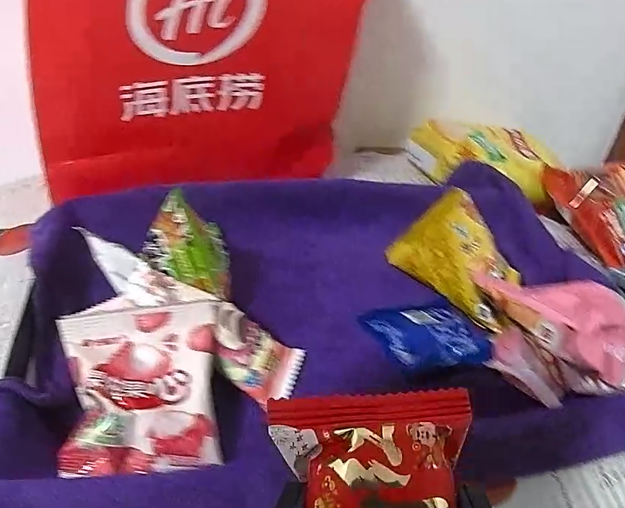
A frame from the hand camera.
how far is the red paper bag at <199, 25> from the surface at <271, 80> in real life The Euclidean distance from the surface at <271, 80> to the red paper bag at <199, 25> measures 6.7 centimetres.
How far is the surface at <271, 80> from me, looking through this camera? The estimated depth of the surface at <271, 80> from the camera is 30.8 centimetres.
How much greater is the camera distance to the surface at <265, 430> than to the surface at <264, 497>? Depth-wise, the surface at <265, 430> exceeds the surface at <264, 497> by 5.0 centimetres.
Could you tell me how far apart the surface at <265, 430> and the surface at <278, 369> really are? Taking depth into account, the surface at <265, 430> and the surface at <278, 369> are 3.1 centimetres apart.
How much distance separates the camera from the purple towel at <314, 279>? Relative to the camera, the purple towel at <314, 279> sits at a depth of 27.5 centimetres.
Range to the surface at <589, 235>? Seen from the camera, the surface at <589, 235> lies at a depth of 35.8 centimetres.
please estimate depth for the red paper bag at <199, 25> The red paper bag at <199, 25> has a depth from the camera of 26.8 centimetres.
